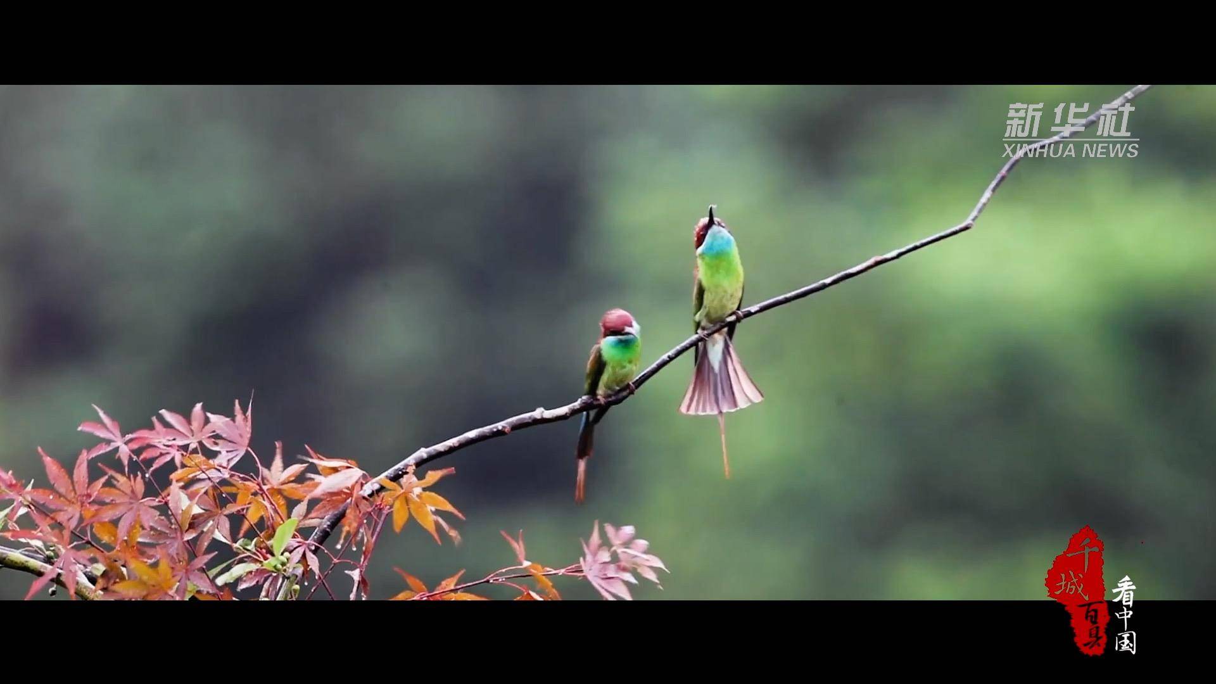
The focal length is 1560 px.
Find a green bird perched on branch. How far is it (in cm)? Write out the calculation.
Pixel: (712, 310)
Edge pixels: (712, 206), (726, 476)
Size in the image = sqrt((726 - 712)**2 + (476 - 206)**2) = 270 px
Actual size ~ 30.5 cm
Distance = focal length * actual size / size in the image = 1560 * 30.5 / 270 = 176.2 cm
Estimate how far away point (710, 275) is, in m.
1.769
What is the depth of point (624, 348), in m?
1.639
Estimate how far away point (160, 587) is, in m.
1.157
